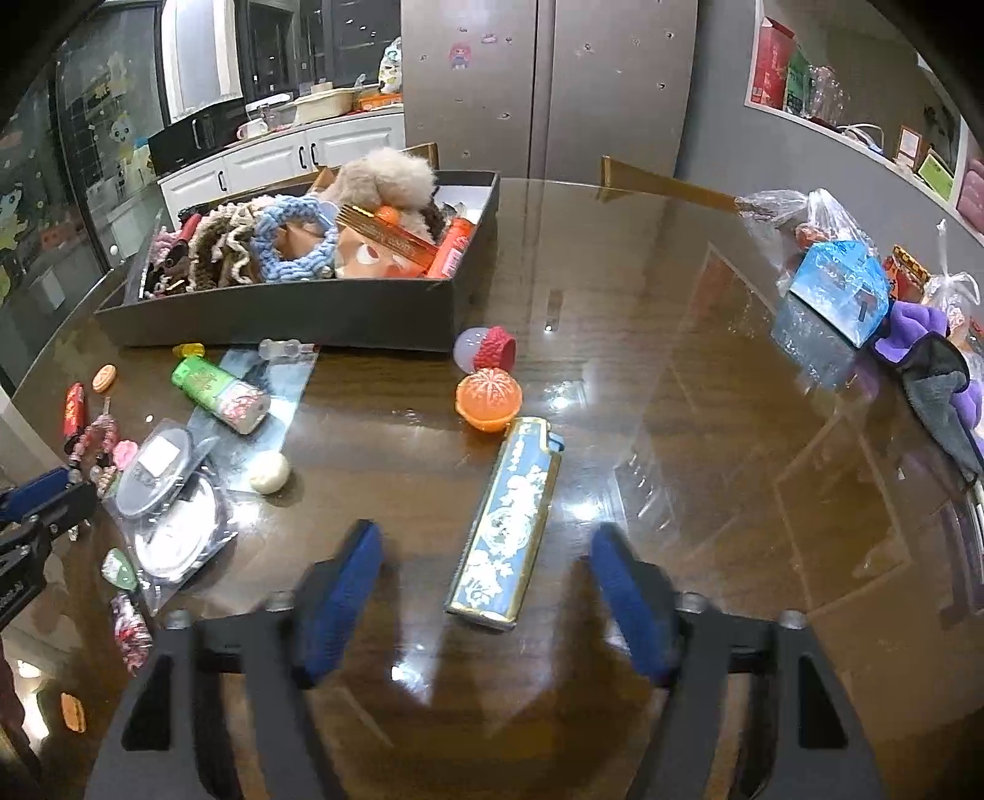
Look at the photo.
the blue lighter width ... 2 centimeters
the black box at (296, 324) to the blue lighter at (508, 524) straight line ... 15 centimeters
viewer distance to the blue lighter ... 12 centimeters
